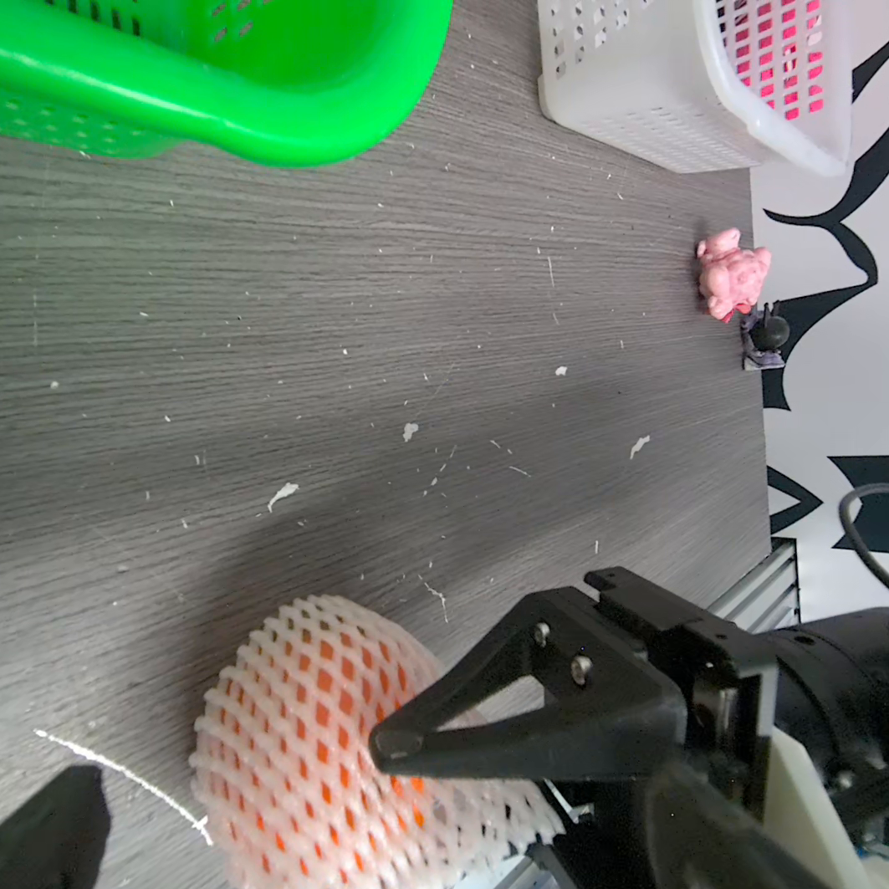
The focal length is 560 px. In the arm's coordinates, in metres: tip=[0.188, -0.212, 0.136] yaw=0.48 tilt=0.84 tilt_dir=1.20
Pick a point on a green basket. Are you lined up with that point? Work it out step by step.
Green basket: at (88, 85)
Spot straight below the gripper: (131, 657)
Offset right in the image ≈ -0.040 m
Offset up in the image ≈ 0.110 m
Image right, in the arm's axes = (cos(yaw), sin(yaw)) = (cos(0.48), sin(0.48)) = (0.887, 0.462)
Image up, in the arm's axes = (-sin(yaw), cos(yaw)) = (-0.462, 0.887)
Move = offset right * image right + offset up * image up = -0.040 * (0.887, 0.462) + 0.110 * (-0.462, 0.887) = (-0.086, 0.079) m
Target = tip + move = (0.188, -0.212) + (-0.086, 0.079) = (0.102, -0.133) m
Distance to move = sqrt((-0.086)^2 + 0.079^2) = 0.117 m
Lined up (within 0.02 m)? 0.117 >= 0.02, so no
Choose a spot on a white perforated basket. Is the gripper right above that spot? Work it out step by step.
White perforated basket: at (712, 85)
Spot straight below the gripper: (131, 657)
Offset right in the image ≈ 0.217 m
Offset up in the image ≈ 0.223 m
Image right, in the arm's axes = (cos(yaw), sin(yaw)) = (cos(0.48), sin(0.48)) = (0.887, 0.462)
Image up, in the arm's axes = (-sin(yaw), cos(yaw)) = (-0.462, 0.887)
Move = offset right * image right + offset up * image up = 0.217 * (0.887, 0.462) + 0.223 * (-0.462, 0.887) = (0.089, 0.298) m
Target = tip + move = (0.188, -0.212) + (0.089, 0.298) = (0.277, 0.086) m
Distance to move = sqrt(0.089^2 + 0.298^2) = 0.311 m
Lined up (within 0.02 m)? 0.311 >= 0.02, so no
